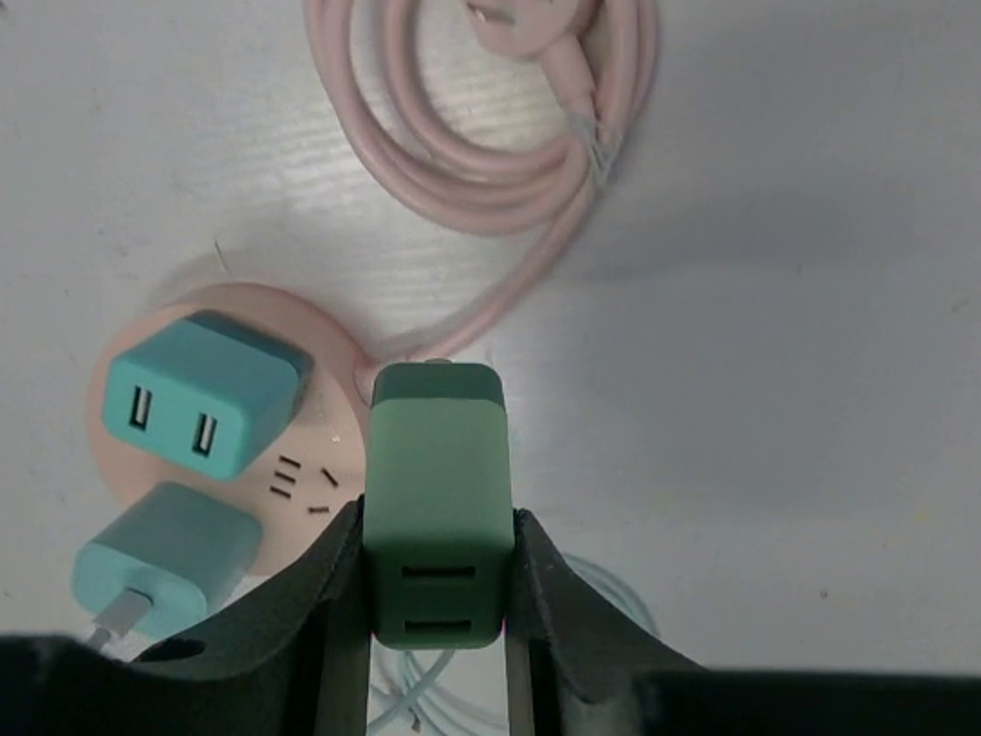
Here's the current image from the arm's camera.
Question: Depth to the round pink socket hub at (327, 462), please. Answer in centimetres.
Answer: ~23.6 cm

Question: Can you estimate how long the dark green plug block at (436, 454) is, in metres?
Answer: ~0.055 m

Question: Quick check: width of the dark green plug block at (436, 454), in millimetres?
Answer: ~25 mm

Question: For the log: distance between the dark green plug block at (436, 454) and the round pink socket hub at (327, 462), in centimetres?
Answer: ~11.6 cm

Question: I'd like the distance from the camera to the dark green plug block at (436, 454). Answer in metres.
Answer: ~0.128 m

